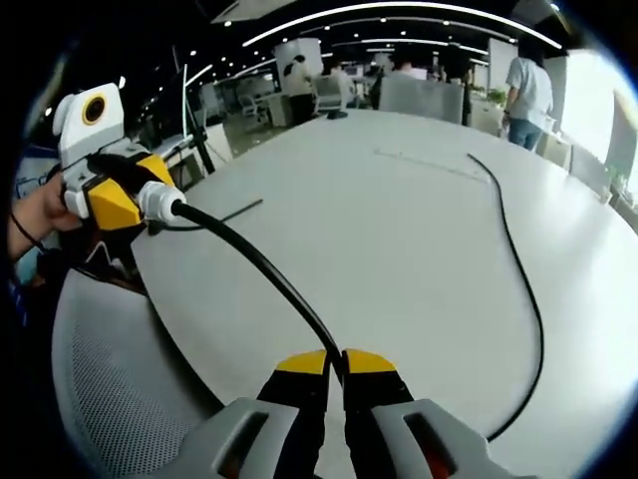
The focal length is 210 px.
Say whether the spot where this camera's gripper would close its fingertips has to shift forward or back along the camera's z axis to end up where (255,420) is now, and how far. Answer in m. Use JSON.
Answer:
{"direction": "back", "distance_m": 0.080}

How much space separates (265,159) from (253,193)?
0.200 metres

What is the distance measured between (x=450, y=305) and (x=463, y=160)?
45.5 cm

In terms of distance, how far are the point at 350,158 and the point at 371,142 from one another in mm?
143

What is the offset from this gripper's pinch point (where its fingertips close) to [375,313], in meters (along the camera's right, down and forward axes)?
(0.046, 0.008, 0.088)

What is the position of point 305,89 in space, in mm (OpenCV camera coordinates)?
(-353, -2451, 2576)

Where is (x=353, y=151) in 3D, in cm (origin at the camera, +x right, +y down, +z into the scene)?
(6.7, -26.0, 52.3)

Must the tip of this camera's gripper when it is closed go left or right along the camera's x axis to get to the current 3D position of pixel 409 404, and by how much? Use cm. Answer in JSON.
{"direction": "right", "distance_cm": 2.2}

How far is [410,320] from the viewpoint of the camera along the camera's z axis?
20.1 cm

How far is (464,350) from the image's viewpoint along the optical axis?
16.4cm

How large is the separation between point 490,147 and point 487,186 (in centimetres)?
39.0

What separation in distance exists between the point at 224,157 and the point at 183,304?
195.6 cm

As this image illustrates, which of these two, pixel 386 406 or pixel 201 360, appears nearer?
pixel 386 406

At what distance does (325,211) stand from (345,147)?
0.311 metres

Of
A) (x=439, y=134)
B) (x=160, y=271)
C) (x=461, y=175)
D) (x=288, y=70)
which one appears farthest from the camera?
(x=288, y=70)

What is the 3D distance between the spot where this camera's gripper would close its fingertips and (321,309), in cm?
10.0

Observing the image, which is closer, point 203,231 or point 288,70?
point 203,231

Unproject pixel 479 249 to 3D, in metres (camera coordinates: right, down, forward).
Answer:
(0.220, 0.003, 0.249)

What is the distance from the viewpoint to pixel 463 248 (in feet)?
0.835

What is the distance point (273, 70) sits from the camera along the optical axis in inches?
137.84

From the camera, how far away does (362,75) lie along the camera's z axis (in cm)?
264.2

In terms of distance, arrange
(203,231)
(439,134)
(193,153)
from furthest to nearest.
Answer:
(193,153)
(439,134)
(203,231)

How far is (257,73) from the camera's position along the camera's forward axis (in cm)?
350.3

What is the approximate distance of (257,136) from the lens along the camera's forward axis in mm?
3408

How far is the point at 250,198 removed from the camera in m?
0.415

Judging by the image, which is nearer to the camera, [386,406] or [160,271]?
[386,406]

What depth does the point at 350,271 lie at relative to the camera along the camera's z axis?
25.5 cm
